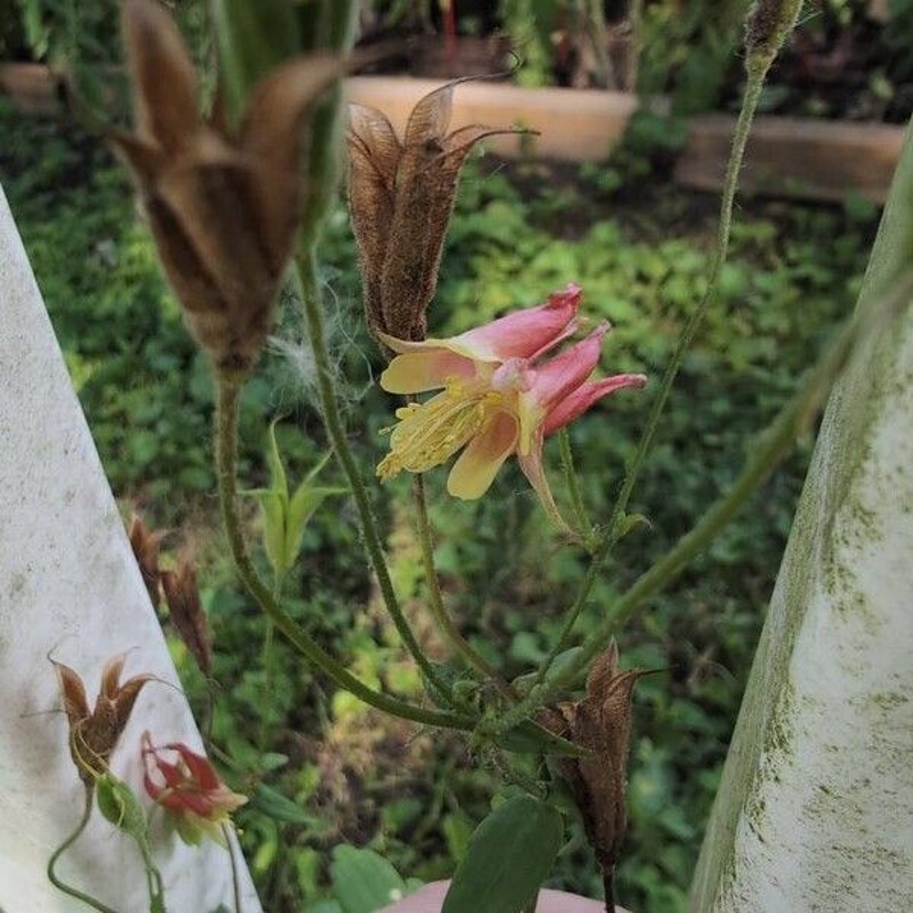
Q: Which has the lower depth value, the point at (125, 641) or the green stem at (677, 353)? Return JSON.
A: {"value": "green stem at (677, 353)"}
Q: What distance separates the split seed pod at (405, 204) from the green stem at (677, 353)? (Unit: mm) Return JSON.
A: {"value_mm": 32}
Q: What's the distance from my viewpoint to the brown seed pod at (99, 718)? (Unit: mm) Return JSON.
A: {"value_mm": 232}
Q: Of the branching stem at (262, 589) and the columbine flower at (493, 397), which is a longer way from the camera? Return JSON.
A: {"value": "columbine flower"}
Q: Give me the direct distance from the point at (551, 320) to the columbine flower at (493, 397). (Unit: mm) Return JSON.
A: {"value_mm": 13}
